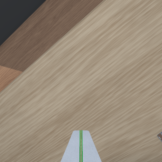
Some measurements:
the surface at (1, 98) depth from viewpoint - 17.6 centimeters
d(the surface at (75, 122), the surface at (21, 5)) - 67.0 centimeters
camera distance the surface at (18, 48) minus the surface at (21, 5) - 19.7 centimeters
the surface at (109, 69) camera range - 15.8 centimeters
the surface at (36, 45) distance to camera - 82.2 centimeters
